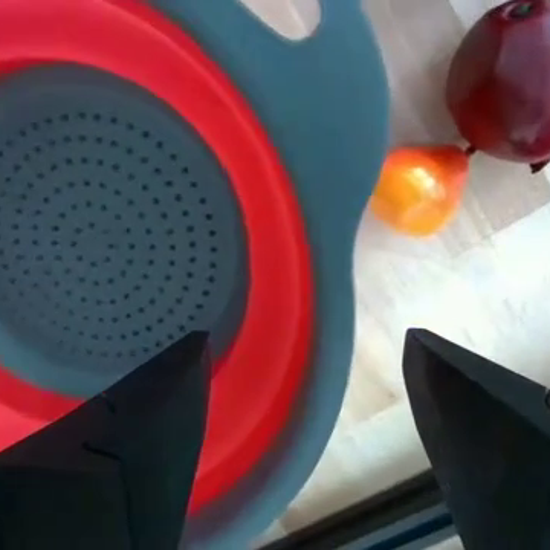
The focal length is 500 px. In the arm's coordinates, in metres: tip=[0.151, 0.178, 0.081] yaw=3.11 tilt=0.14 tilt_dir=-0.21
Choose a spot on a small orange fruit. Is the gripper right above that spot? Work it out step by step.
Small orange fruit: pixel (414, 203)
Spot straight below the gripper: (330, 247)
Gap right in the picture ≈ 0.027 m
Gap up in the picture ≈ 0.022 m
Picture right, in the arm's axes = (cos(yaw), sin(yaw)) = (cos(3.11), sin(3.11)) = (-1.000, 0.032)
Picture up, in the arm's axes = (-sin(yaw), cos(yaw)) = (-0.032, -1.000)
Move = gap right · picture right + gap up · picture up = 0.027 · (-1.000, 0.032) + 0.022 · (-0.032, -1.000) = (-0.028, -0.021) m
Target = tip + move = (0.151, 0.178) + (-0.028, -0.021) = (0.123, 0.157) m
Distance to move = √((-0.028)² + (-0.021)²) = 0.035 m
Lined up (within 0.02 m)? 0.035 ≥ 0.02, so no
